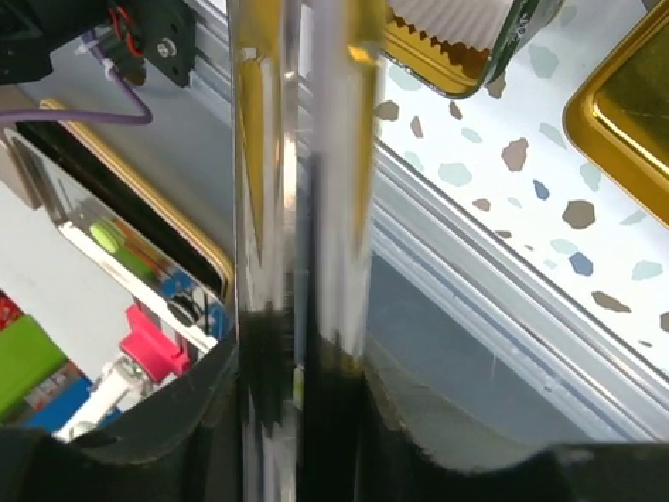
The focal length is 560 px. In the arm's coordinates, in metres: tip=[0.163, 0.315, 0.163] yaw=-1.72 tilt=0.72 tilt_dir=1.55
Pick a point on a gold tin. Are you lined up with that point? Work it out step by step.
Gold tin: at (656, 118)
Where the gripper would land if lowered straight down: (560, 64)
Gap right in the image ≈ 0.041 m
Gap up in the image ≈ -0.002 m
Image right, in the arm's axes = (cos(yaw), sin(yaw)) = (cos(-1.72), sin(-1.72)) = (-0.149, -0.989)
Image up, in the arm's axes = (-sin(yaw), cos(yaw)) = (0.989, -0.149)
Move = gap right × image right + gap up × image up = 0.041 × (-0.149, -0.989) + (-0.002) × (0.989, -0.149) = (-0.008, -0.040) m
Goal = tip + move = (0.163, 0.315) + (-0.008, -0.040) = (0.155, 0.275) m
Length of the move = √((-0.008)² + (-0.040)²) = 0.041 m
Lined up (within 0.02 m)? 0.041 ≥ 0.02, so no
